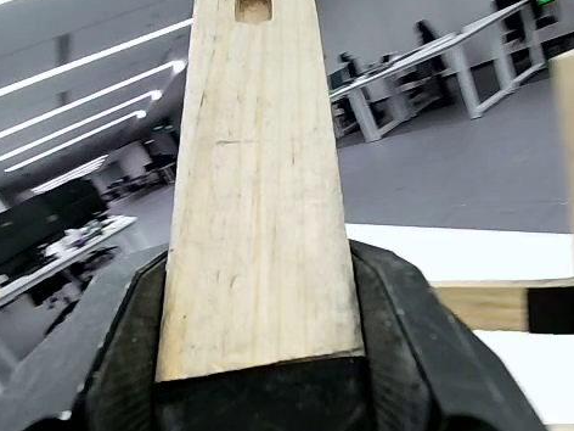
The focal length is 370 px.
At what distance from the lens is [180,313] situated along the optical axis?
7.2 cm

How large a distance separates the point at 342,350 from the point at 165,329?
3.5cm

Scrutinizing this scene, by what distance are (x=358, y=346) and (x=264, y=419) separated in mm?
22

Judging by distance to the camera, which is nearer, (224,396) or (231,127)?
(224,396)

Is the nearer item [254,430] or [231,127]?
[254,430]

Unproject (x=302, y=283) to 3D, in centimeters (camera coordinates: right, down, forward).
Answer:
(0.3, 1.4, 7.6)

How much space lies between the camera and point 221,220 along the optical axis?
3.23 inches

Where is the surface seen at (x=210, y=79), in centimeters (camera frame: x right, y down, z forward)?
(-2.1, -3.7, 10.1)

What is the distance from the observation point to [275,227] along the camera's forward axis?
8.1cm

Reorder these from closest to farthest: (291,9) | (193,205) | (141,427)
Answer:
(141,427), (193,205), (291,9)

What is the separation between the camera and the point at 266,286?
75 mm

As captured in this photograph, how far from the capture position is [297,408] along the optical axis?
6.6 centimetres

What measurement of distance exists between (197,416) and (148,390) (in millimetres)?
10

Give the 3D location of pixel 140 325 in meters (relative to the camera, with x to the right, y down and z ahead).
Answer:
(-0.027, 0.020, 0.065)

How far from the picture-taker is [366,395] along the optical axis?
6.8 centimetres

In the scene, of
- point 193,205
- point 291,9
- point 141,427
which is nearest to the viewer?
point 141,427

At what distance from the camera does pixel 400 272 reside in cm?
7.1

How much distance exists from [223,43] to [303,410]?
0.10 metres

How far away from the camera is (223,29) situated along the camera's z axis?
0.11 meters

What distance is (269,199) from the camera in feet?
0.28

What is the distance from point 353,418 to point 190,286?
0.130 feet

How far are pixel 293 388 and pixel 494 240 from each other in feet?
1.58
